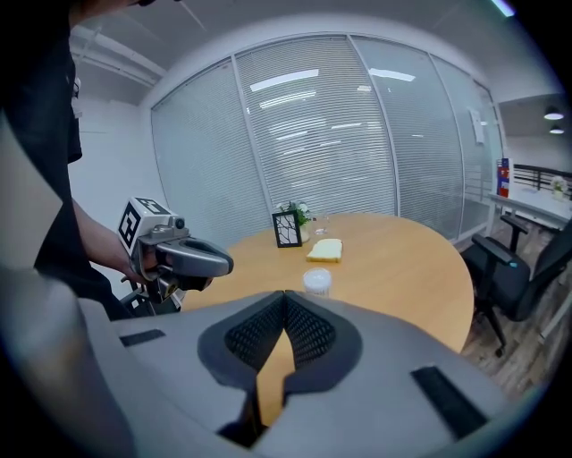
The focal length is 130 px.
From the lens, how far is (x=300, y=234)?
0.564m

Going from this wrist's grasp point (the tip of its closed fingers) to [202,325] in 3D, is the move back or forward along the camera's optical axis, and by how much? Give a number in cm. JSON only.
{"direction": "back", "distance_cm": 6.0}

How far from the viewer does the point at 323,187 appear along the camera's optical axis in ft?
3.378

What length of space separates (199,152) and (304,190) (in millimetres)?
1006

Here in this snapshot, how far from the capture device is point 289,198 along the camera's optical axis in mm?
1077

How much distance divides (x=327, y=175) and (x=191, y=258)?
1057 millimetres

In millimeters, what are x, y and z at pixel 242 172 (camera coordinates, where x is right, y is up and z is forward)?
(-361, 447, 1042)

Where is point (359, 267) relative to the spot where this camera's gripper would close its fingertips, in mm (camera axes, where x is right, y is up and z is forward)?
(211, -63, 234)

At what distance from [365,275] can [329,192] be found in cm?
84.2

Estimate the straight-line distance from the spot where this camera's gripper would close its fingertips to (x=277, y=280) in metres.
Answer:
0.296

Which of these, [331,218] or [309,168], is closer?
[331,218]

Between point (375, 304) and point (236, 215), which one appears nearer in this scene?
point (375, 304)

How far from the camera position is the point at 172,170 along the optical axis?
1.073 m

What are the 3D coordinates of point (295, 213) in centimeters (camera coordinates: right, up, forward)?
(3.7, 5.3, 55.0)

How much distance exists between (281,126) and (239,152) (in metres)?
0.396

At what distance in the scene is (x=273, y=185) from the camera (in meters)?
1.059

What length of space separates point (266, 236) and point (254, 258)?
0.868ft

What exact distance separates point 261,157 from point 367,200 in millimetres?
943

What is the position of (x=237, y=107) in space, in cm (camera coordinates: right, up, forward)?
(-41.2, 99.6, 88.1)

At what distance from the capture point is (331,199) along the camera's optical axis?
1.052 m

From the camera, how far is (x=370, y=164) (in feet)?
3.080

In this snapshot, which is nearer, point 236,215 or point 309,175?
point 309,175

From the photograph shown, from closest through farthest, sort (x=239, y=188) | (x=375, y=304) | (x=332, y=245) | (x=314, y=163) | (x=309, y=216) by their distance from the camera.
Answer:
(x=375, y=304), (x=332, y=245), (x=309, y=216), (x=314, y=163), (x=239, y=188)

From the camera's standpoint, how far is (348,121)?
856 millimetres

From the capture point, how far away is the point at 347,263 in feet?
1.230

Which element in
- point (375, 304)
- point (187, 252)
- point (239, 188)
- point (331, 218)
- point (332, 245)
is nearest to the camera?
point (187, 252)

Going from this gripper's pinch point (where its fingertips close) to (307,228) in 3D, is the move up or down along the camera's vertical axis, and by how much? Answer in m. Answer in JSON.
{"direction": "up", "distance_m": 0.043}
